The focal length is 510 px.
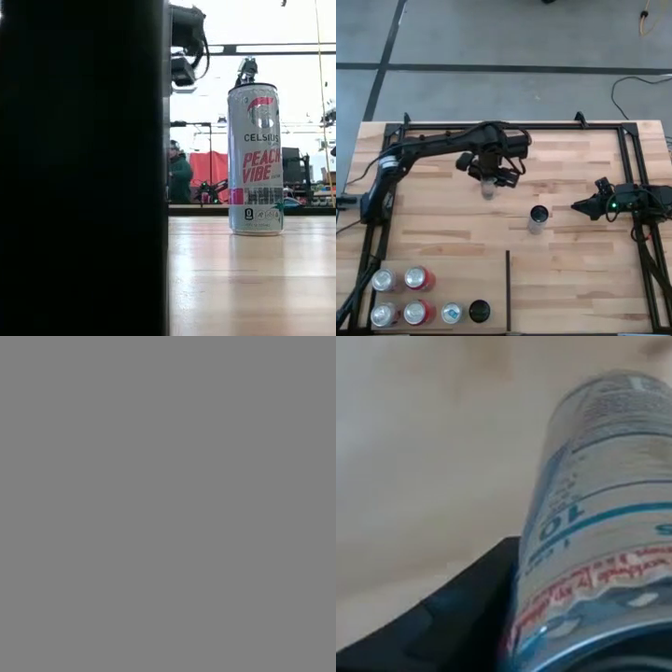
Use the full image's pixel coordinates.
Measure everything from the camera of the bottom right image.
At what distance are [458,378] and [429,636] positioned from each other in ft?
0.594

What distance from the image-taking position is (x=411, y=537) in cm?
28.1

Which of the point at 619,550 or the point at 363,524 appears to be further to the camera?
the point at 363,524

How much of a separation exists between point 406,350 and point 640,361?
0.103m

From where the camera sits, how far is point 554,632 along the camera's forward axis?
6.5 centimetres

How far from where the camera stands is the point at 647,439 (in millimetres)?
103

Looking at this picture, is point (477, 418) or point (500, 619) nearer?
point (500, 619)

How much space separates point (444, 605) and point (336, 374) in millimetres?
195

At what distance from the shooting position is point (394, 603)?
306 mm

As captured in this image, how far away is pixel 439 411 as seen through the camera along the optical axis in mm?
243

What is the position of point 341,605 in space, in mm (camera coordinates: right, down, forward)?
(-90, 57, 314)

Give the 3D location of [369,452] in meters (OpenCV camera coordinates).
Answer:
(-0.063, -0.025, 0.261)

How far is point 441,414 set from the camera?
0.244 metres

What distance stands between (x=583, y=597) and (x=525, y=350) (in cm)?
17.5

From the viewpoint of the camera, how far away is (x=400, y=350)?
0.233 m

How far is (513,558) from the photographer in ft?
0.312

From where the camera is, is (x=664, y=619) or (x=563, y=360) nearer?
(x=664, y=619)

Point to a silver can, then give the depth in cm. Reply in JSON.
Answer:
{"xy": [636, 522], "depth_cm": 7.4}
